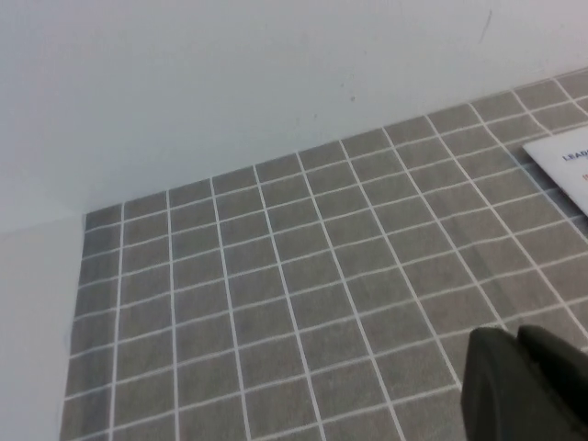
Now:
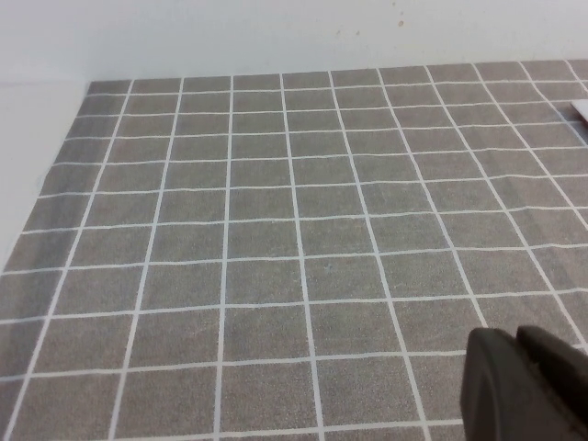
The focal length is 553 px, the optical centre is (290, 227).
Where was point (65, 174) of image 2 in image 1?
[86, 327]
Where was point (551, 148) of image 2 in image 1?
[510, 201]
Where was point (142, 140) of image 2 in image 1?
[145, 272]
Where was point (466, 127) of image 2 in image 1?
[430, 193]
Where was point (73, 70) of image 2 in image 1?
[68, 208]
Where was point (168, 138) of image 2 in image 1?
[168, 265]
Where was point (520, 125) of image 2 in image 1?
[479, 179]
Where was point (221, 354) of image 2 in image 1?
out of view
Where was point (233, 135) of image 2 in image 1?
[224, 248]
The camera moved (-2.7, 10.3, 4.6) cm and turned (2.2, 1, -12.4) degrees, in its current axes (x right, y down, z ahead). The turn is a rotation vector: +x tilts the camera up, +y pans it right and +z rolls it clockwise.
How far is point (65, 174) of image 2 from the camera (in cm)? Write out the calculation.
In image 1: (86, 327)
Lens distortion: small
Without the rotation = (86, 327) rotated by (-2.2, -1, 12.4) degrees = (54, 302)
Shift in y = 302 - 174 = 128 px
Pixels from centre = 302 - 227 = 75 px
Depth = (focal length × move down - pixels from centre × move ahead) / shift = (553 × 10.3 - 75 × 4.6) / 128 = (5695.9 - 345) / 128 = 5350.9 / 128 = 41.8 cm
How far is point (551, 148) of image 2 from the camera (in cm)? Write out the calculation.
In image 1: (510, 201)
Lens distortion: small
Without the rotation = (510, 201) rotated by (-2.2, -1, 12.4) degrees = (497, 269)
Shift in y = 269 - 148 = 121 px
Pixels from centre = 269 - 227 = 42 px
Depth = (focal length × move down - pixels from centre × move ahead) / shift = (553 × 10.3 - 42 × 4.6) / 121 = (5695.9 - 193.2) / 121 = 5502.7 / 121 = 45.5 cm
